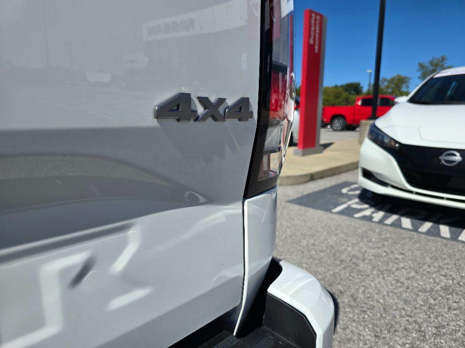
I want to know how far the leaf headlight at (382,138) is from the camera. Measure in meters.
3.95

